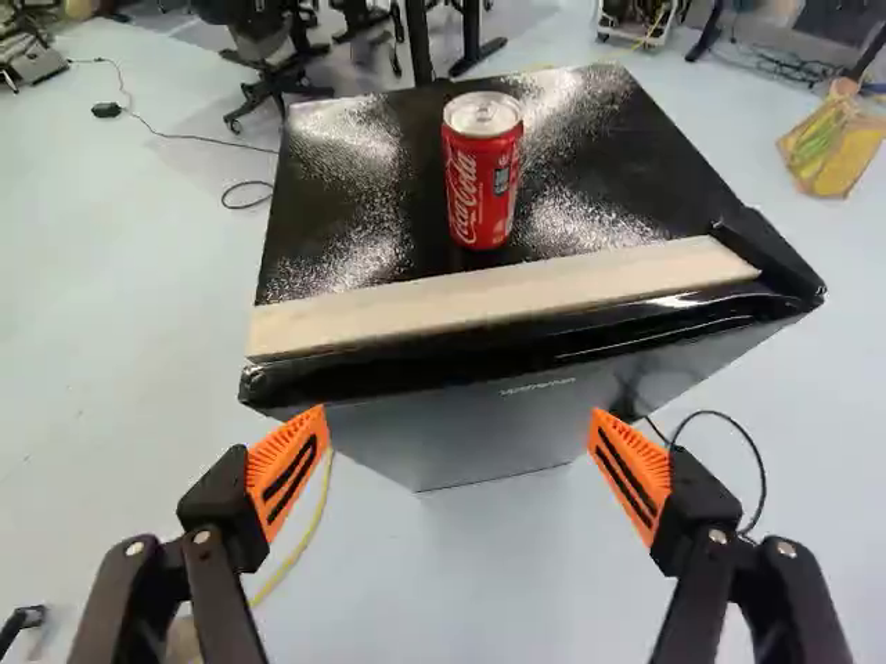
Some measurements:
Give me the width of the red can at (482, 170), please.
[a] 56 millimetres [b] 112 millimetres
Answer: a
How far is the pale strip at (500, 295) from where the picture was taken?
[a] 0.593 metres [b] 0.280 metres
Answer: b
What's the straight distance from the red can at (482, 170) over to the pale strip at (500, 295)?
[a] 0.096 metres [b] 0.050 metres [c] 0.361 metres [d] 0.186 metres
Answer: a
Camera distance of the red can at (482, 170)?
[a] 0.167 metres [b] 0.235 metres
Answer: b
